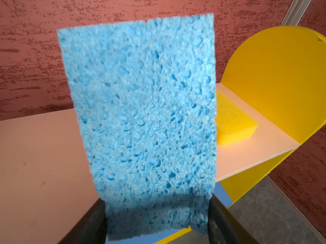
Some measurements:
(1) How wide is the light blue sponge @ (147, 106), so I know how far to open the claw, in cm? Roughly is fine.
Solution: Approximately 7 centimeters
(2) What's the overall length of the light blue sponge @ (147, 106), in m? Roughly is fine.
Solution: Approximately 0.11 meters
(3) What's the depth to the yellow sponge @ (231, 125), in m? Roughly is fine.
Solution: Approximately 0.21 meters
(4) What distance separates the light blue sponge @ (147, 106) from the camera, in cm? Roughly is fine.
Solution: Approximately 7 centimeters
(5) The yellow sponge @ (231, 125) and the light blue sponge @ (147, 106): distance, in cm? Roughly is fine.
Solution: Approximately 19 centimeters
